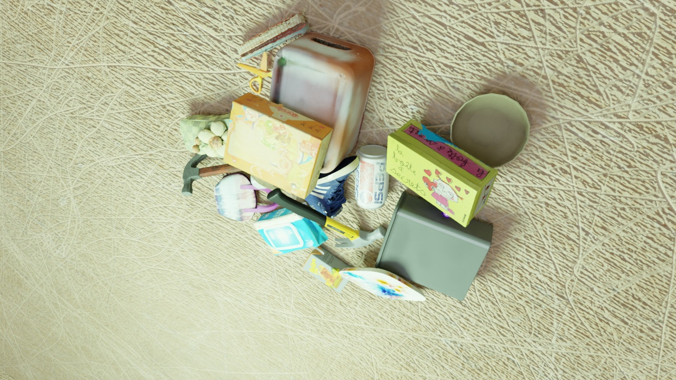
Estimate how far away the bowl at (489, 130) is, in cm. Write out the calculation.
Edge pixels: (459, 107), (524, 147)
True size ≈ 15.3 cm
Size in the image = √((524 − 459)² + (147 − 107)²) = 76 px
Focal length ≈ 480 px
Distance = focal length × true size / size in the image = 480 × 15.3 / 76 = 96.6 cm
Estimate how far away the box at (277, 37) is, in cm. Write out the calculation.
Edge pixels: (238, 54), (306, 20)
True size ≈ 16.8 cm
Size in the image = √((306 − 238)² + (54 − 20)²) = 76 px
Distance = focal length × true size / size in the image = 480 × 16.8 / 76 = 106.1 cm
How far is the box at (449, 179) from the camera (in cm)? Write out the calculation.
Edge pixels: (387, 141), (486, 201)
True size ≈ 24.0 cm
Size in the image = √((486 − 387)² + (201 − 141)²) = 116 px
Distance = focal length × true size / size in the image = 480 × 24.0 / 116 = 99.3 cm
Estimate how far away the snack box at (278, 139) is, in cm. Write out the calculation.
Edge pixels: (229, 124), (323, 162)
True size ≈ 20.5 cm
Size in the image = √((323 − 229)² + (162 − 124)²) = 101 px
Distance = focal length × true size / size in the image = 480 × 20.5 / 101 = 97.4 cm
